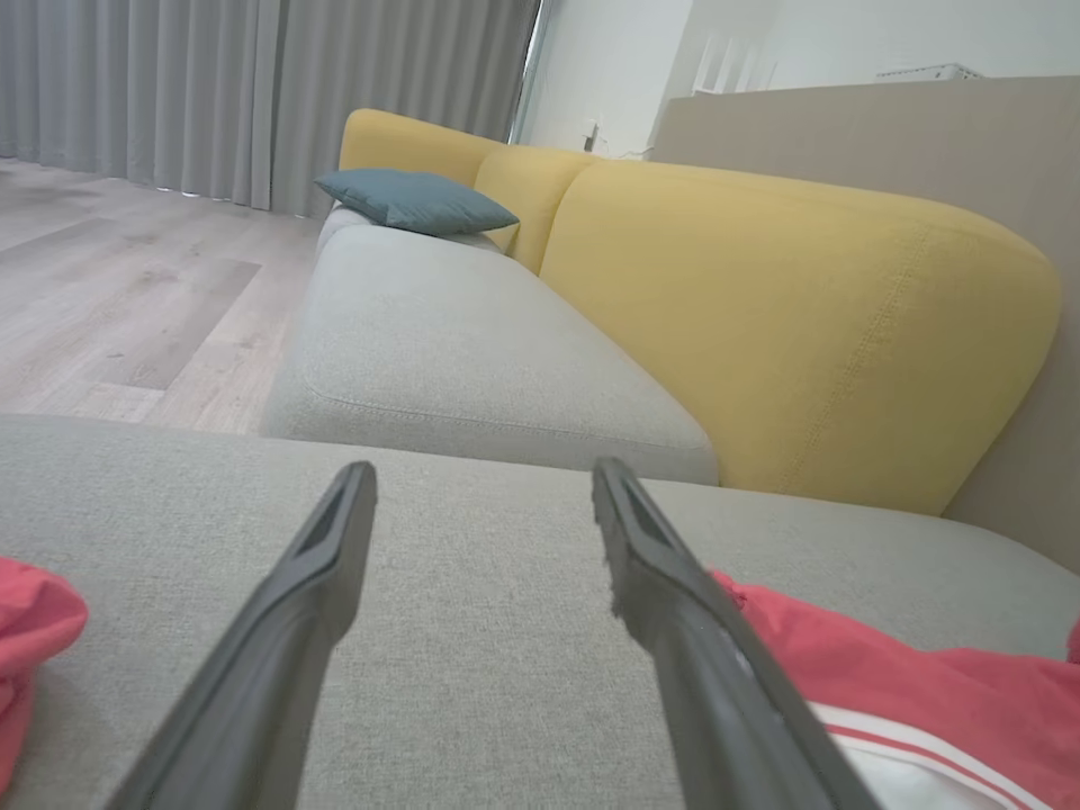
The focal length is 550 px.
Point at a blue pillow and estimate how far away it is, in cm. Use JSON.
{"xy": [413, 200], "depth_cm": 156.9}
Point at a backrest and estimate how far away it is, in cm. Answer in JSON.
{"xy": [833, 311], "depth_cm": 62.8}
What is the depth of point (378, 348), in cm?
65.6
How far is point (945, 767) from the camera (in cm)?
22.0
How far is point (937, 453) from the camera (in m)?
0.671
